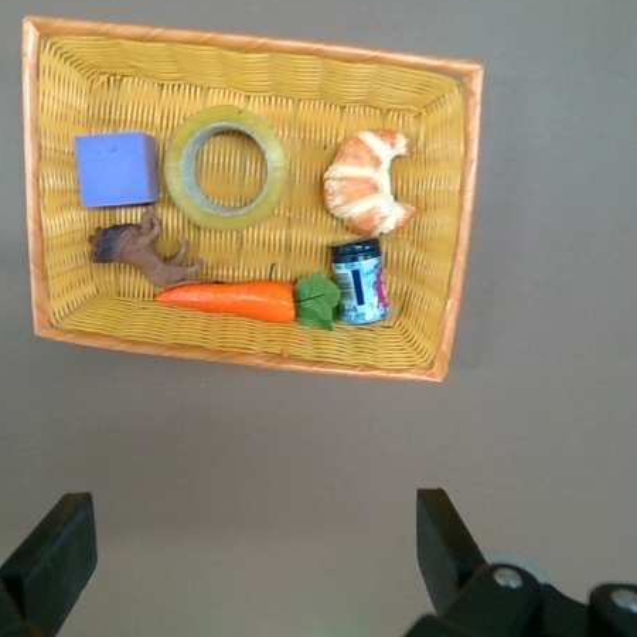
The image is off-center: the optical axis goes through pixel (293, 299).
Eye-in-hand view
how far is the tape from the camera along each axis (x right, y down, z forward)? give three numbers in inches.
(-2.6, -6.3, 19.2)
